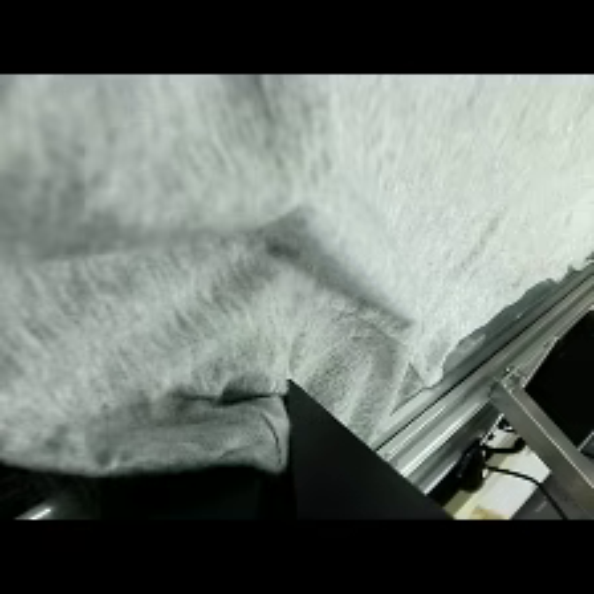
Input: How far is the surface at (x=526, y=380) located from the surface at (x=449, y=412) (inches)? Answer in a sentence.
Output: The distance is about 7.5 inches.
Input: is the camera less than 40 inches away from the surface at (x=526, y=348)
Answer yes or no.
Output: yes
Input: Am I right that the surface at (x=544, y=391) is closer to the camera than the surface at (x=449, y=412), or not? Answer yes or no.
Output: no
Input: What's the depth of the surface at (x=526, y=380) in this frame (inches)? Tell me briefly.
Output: 23.4 inches, roughly.
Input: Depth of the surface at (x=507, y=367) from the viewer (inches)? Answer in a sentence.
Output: Its depth is about 19.3 inches.
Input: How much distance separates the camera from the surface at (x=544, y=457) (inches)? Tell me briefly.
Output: Estimated at 17.3 inches.
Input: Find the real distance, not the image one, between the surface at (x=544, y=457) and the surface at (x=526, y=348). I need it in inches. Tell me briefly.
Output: Approximately 4.3 inches.
